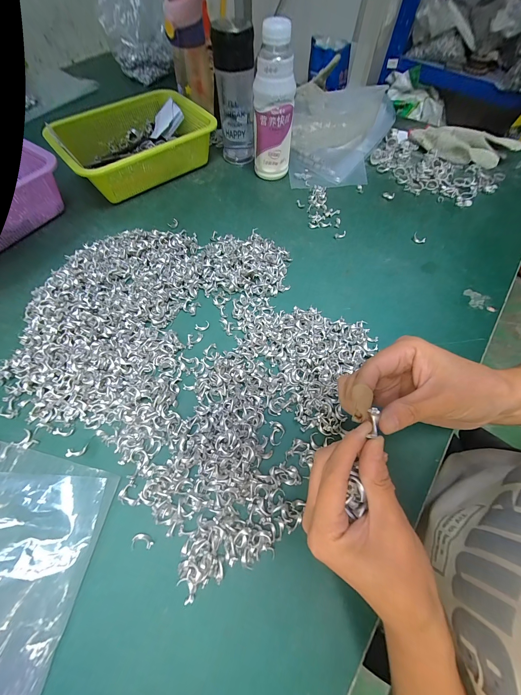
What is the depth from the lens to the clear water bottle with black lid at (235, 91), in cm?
46.9
